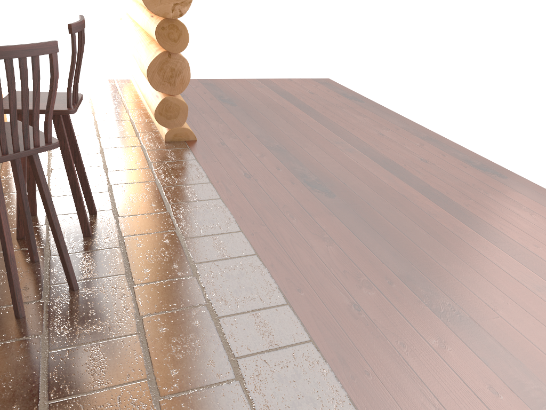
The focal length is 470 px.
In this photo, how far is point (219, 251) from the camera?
3.08 meters

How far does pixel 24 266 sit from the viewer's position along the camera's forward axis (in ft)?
9.08

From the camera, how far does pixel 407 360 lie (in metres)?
2.35

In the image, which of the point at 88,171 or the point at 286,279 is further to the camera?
the point at 88,171

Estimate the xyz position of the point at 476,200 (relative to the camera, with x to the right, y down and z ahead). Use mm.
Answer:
(1773, -35, 4111)

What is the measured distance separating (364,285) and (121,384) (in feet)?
4.88

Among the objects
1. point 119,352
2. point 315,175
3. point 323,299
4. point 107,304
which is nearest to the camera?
point 119,352

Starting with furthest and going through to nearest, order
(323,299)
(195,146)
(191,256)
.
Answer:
1. (195,146)
2. (191,256)
3. (323,299)

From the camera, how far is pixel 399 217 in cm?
371

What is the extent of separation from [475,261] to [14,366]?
2795 millimetres

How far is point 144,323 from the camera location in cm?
243

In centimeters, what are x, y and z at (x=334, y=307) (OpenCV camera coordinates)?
(34, 58, 267)

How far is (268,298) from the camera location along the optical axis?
2.69m

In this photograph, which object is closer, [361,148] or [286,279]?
[286,279]

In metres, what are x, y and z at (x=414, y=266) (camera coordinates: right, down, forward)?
(0.93, 0.40, 3.11)

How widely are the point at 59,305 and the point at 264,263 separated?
1193 mm

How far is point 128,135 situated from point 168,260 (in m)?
2.30

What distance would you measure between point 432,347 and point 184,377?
1266 millimetres

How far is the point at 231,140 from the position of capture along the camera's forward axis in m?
4.95

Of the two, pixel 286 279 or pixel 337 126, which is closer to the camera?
pixel 286 279

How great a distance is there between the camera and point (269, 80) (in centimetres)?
754

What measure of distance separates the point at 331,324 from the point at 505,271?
4.54ft

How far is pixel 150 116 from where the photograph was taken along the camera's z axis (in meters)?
5.42
